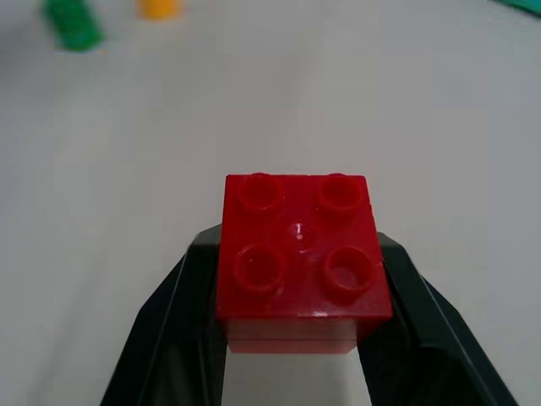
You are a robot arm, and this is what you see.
Distance of point <250, 293> from the lens?
1: 2.4 inches 2: 1.1 inches
=> 1
How far is the red cube at <297, 253> from where the picture was taken?
1: 2.6 inches 2: 5.8 inches 3: 28.1 inches 4: 12.8 inches
=> 1
Measured from the camera, is point <37, 381> farther than point <168, 293>?
1: No 2: Yes
=> 2
How far off is the red cube at <297, 253> from point <250, 293>, in inches?
=> 0.5 inches.
5 inches: is point <397, 326> farther than that from the camera?
1: No 2: Yes
=> 1
Give the depth of point <372, 374> relative to the camera.
1: 2.8 inches 2: 4.4 inches 3: 1.2 inches 4: 1.9 inches
=> 1
